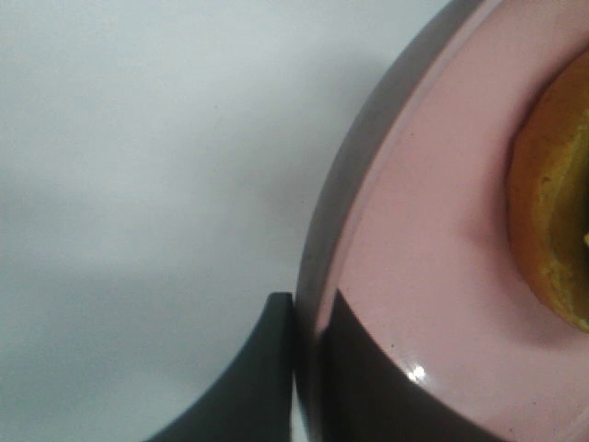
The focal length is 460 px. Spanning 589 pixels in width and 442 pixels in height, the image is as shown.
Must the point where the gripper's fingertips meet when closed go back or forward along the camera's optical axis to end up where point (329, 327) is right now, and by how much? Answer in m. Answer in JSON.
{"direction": "back", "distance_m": 0.025}

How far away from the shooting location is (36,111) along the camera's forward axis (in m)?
0.168

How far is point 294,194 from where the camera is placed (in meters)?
0.239

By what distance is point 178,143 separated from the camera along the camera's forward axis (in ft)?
0.654

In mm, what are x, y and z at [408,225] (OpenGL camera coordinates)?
(31, -6, -126)

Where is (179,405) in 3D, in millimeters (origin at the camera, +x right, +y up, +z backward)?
(-60, -104, -240)

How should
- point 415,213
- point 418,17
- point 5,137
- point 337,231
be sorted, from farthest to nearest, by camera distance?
1. point 418,17
2. point 5,137
3. point 415,213
4. point 337,231

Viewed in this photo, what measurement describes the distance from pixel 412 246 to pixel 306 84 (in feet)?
0.403

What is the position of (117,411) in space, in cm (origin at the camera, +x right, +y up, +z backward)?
(-8.4, -9.8, -21.9)

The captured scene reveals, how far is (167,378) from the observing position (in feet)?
0.755

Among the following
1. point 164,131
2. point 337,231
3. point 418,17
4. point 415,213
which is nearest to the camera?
point 337,231

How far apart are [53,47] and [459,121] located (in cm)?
14.0

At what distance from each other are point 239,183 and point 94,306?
8.3 cm

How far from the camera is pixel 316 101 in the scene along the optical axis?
0.231 m

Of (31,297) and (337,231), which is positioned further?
(31,297)

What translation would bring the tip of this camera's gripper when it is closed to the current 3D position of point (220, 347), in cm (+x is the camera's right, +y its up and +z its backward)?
(-3.9, -4.4, -12.2)

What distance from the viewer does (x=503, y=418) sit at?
15.4 centimetres

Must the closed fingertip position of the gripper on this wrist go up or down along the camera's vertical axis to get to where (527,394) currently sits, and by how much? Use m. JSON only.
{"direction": "down", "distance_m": 0.033}

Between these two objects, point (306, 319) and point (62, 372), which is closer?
point (306, 319)

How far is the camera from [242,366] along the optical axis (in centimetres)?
8.0

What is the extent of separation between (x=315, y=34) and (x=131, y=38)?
3.39 inches

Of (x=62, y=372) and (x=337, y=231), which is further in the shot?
(x=62, y=372)

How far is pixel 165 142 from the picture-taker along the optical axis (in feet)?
0.644

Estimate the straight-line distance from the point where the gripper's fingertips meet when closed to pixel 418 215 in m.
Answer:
0.044

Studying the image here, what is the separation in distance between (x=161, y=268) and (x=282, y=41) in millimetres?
118

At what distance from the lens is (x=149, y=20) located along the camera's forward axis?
7.09 inches

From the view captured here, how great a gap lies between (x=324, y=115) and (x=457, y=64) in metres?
0.125
